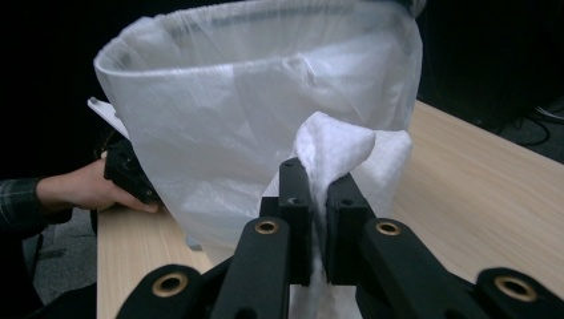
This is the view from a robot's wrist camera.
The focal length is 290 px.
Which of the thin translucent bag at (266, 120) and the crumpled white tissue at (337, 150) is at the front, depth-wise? the crumpled white tissue
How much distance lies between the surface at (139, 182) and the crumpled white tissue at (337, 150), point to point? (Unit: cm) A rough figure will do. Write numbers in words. thirty-two centimetres
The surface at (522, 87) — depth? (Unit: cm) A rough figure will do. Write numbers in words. one hundred forty-nine centimetres
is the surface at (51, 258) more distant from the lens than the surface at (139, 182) yes
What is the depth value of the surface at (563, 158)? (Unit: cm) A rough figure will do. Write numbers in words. one hundred forty-five centimetres
